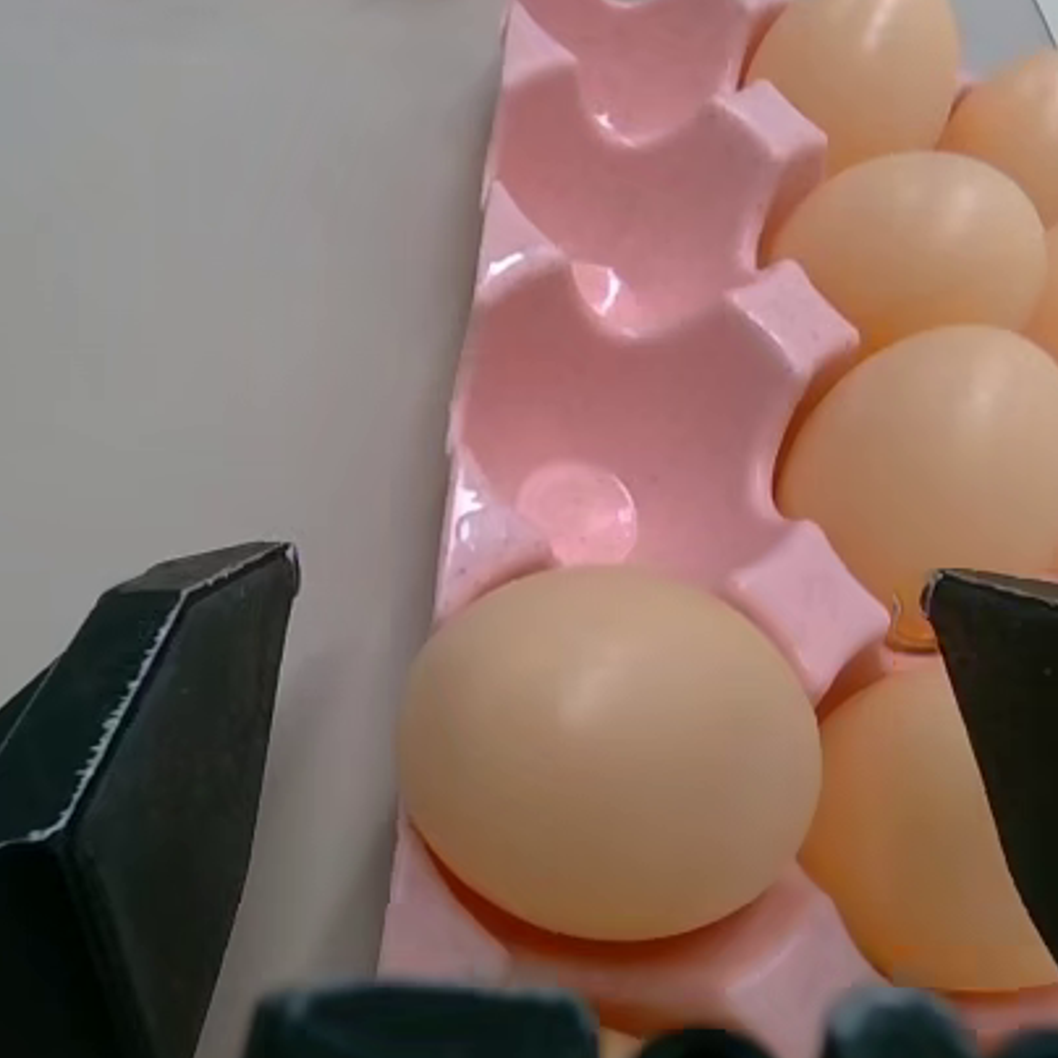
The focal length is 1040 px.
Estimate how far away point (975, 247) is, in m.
0.152
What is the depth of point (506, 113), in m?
0.161
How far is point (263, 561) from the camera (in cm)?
9.4
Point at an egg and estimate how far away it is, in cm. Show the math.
Position in the image: (606, 742)
Edge pixels: (399, 754), (818, 754)
Size in pixels = 818 - 399 = 419 px
True size ≈ 4.3 cm
Depth = focal length * true size / size in pixels = 1040 * 4.3 / 419 = 10.7 cm
